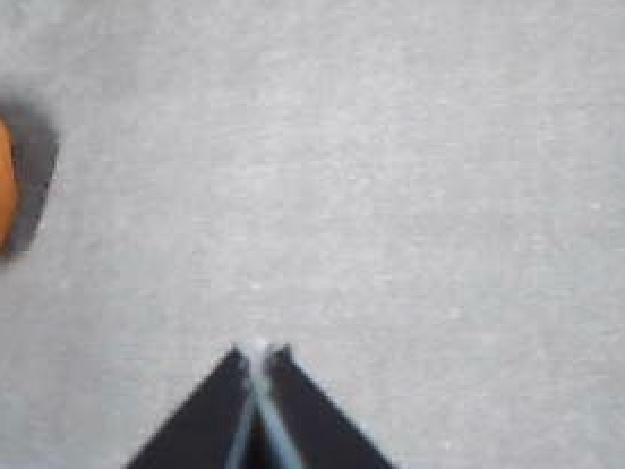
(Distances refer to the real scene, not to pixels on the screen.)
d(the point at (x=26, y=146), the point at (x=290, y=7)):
15 cm.
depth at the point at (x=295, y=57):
46 cm.
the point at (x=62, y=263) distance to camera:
46 cm.
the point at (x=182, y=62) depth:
48 cm.
